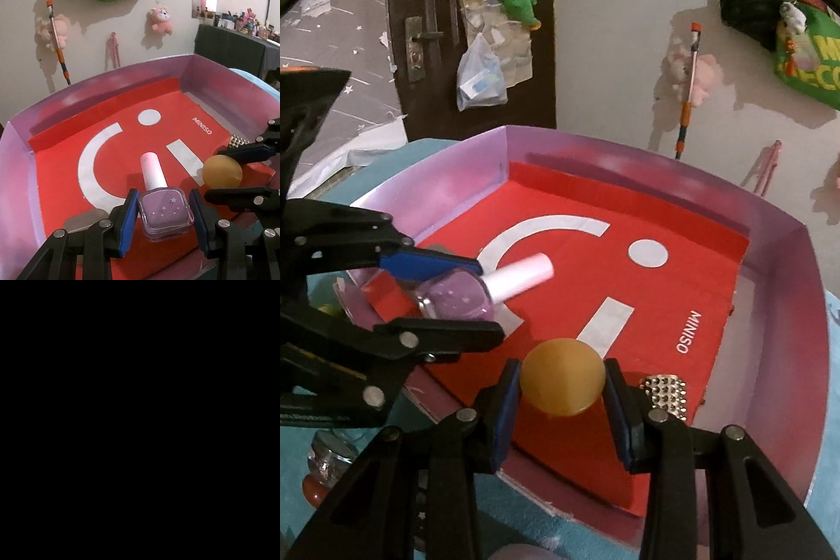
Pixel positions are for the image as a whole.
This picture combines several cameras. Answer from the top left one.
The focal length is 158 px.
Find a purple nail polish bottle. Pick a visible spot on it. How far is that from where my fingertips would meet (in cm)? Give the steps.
Where the fingertips would meet: pixel (163, 194), depth: about 13.1 cm
Purple nail polish bottle: pixel (166, 215), depth: about 9.7 cm
Ahead = object depth - fingertip depth = 9.7 - 13.1 = -3.4 cm
Right of the fingertips: about 0.2 cm
Down from the fingertips: about 0.6 cm
Straight-line distance = sqrt(ahead^2 + right^2 + down^2) = sqrt((-3.4)^2 + 0.2^2 + 0.6^2) = 3.5 cm
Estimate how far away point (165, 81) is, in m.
0.235
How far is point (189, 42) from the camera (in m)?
1.160
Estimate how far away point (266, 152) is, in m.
0.118
